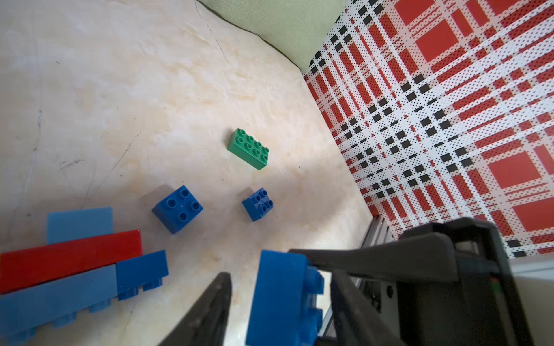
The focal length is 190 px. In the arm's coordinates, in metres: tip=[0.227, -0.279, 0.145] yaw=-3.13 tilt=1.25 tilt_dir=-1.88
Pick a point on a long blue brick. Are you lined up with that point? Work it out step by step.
Long blue brick: pixel (282, 299)
Going straight down, the gripper lands at: (174, 303)
Offset right in the picture ~ -0.012 m, after correcting for the viewing angle (in raw pixels, the point is right of the landing spot)
Offset up in the picture ~ -0.009 m, after correcting for the viewing angle (in raw pixels, the point is above the landing spot)
Picture right, in the arm's axes = (cos(yaw), sin(yaw)) = (cos(-3.13), sin(-3.13)) = (-1.000, -0.012)
Picture up, in the arm's axes = (-sin(yaw), cos(yaw)) = (0.012, -1.000)
Move = offset right * picture right + offset up * picture up = -0.012 * (-1.000, -0.012) + (-0.009) * (0.012, -1.000) = (0.012, 0.009) m
Target = tip + move = (0.227, -0.279) + (0.012, 0.009) = (0.239, -0.270) m
Distance to move = sqrt(0.012**2 + 0.009**2) = 0.015 m
Lined up (within 0.02 m)? 0.015 < 0.02, so yes
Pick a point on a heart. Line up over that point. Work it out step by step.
Heart: pixel (69, 263)
Going straight down, the gripper lands at: (174, 303)
Offset right in the picture ~ -0.079 m
Offset up in the picture ~ 0.013 m
Picture right, in the arm's axes = (cos(yaw), sin(yaw)) = (cos(-3.13), sin(-3.13)) = (-1.000, -0.012)
Picture up, in the arm's axes = (-sin(yaw), cos(yaw)) = (0.012, -1.000)
Move = offset right * picture right + offset up * picture up = -0.079 * (-1.000, -0.012) + 0.013 * (0.012, -1.000) = (0.079, -0.012) m
Target = tip + move = (0.227, -0.279) + (0.079, -0.012) = (0.306, -0.291) m
Distance to move = sqrt(0.079**2 + (-0.012)**2) = 0.080 m
Lined up before moving (within 0.02 m)? 0.080 >= 0.02, so no
